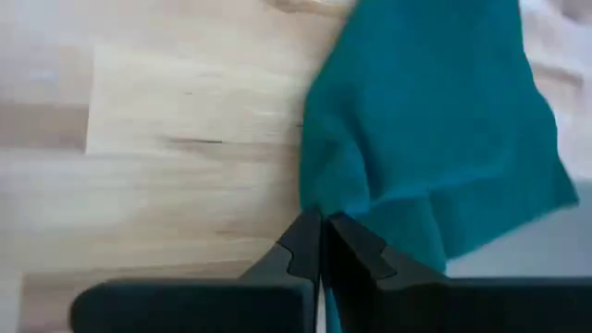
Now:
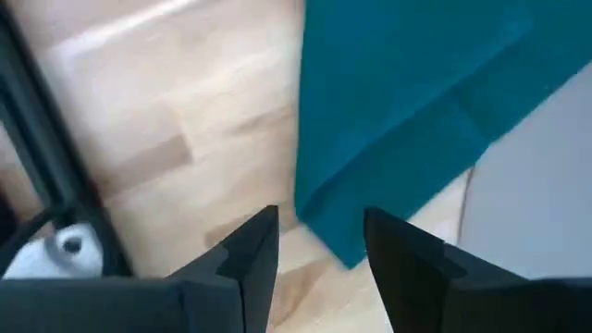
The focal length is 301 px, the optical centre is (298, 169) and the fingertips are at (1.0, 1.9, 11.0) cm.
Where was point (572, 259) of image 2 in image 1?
out of view
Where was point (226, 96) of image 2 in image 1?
[178, 94]
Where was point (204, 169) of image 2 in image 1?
[97, 171]
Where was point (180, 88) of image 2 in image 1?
[121, 50]
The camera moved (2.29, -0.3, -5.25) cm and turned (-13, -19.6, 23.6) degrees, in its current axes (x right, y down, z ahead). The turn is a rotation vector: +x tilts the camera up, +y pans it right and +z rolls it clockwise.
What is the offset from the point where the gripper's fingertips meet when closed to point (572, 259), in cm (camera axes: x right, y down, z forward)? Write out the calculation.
In image 1: out of view, so can't triangulate
Depth by eye ≈ 19.5 cm
Right of the camera ≈ 18.0 cm
Down from the camera ≈ 5.9 cm
Offset = (right, down, depth) − fingertips = (18.0, 5.9, 19.5) − (1.0, 1.9, 11.0) = (17.0, 4.0, 8.5) cm
Between the fingers? no
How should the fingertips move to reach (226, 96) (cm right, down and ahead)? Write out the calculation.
In image 1: (178, 94)
Lens distortion: small
With the camera's turn undone = (178, 94) rotated by (13, 19.6, -23.6) degrees = (248, 62)
Shift in y = 62 − 96 = -34 px
Pixels from centre = 62 − 169 = -107 px
Depth = (focal length × move down − pixels from centre × move ahead) ÷ shift = (301 × (-0.3) − (-107) × (-5.25)) ÷ (-34) = (-90.3 − 561.75) ÷ (-34) = -652.05 ÷ (-34) = 19.2 cm
Right of the camera = (x − centre x) × depth ÷ focal length = (226 − 298) × 19.2 ÷ 301 = -4.6 cm
Down from the camera = (y − centre y) × depth ÷ focal length = (96 − 169) × 19.2 ÷ 301 = -4.7 cm
Offset = (right, down, depth) − fingertips = (-4.6, -4.7, 19.2) − (1.0, 1.9, 11.0) = (-5.6, -6.6, 8.2) cm
Between the fingers? no
